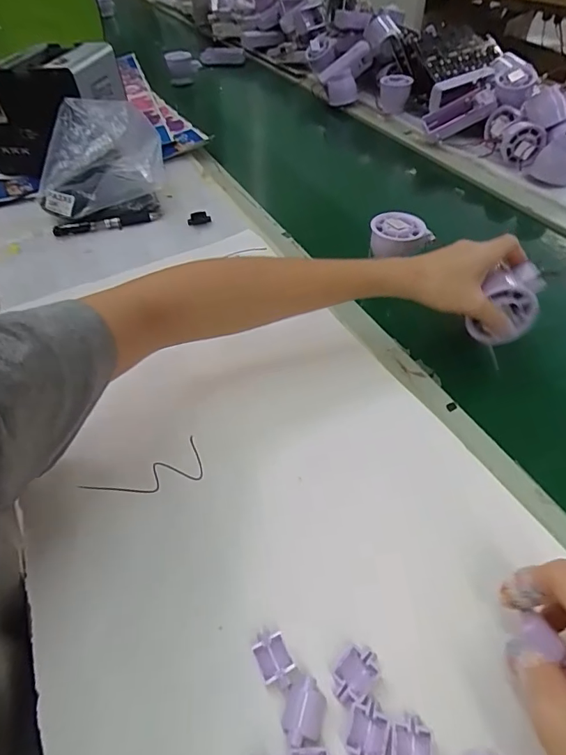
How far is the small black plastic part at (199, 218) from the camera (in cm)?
58.3
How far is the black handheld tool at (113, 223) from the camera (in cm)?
58.8
